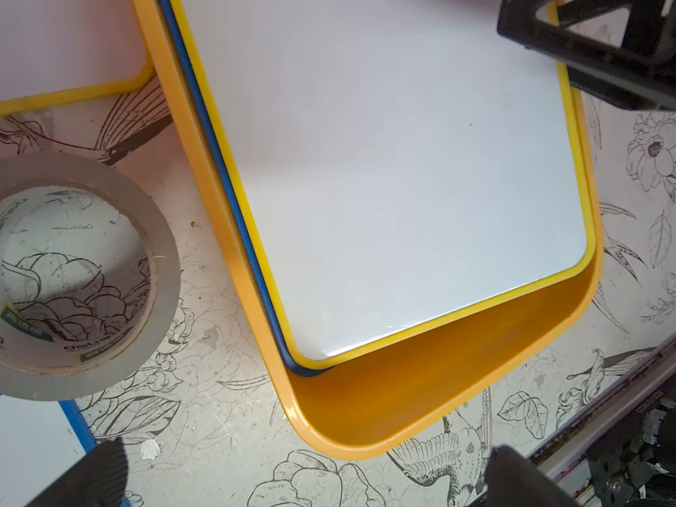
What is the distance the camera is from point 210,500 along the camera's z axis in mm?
233

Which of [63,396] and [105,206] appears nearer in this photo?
[63,396]

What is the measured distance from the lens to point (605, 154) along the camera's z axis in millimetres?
388

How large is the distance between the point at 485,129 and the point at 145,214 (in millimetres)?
167

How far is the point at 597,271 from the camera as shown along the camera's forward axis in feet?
0.786

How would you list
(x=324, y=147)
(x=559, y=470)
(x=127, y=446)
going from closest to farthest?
(x=324, y=147)
(x=127, y=446)
(x=559, y=470)

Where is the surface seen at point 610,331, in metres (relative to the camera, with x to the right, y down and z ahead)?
(0.276, 0.075, 0.404)

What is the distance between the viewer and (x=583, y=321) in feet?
1.267

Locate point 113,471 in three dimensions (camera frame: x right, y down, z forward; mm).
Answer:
(-54, 49, 84)

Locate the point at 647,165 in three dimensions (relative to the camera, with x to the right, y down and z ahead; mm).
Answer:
(322, -86, 418)

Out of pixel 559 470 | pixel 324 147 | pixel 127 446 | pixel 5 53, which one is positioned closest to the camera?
pixel 324 147

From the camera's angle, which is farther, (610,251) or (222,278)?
(610,251)

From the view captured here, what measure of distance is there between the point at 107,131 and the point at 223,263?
0.096 metres

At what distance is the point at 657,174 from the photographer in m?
0.426

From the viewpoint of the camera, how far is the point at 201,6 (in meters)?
0.134

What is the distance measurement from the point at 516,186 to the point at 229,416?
21.1 cm

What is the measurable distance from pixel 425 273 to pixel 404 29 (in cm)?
10.1

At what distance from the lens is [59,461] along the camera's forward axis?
0.194m

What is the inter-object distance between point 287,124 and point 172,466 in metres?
0.205

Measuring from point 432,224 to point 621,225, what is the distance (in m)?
0.332

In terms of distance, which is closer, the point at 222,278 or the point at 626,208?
the point at 222,278

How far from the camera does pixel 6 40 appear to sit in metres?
0.177

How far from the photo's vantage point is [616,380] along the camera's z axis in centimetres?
41.3
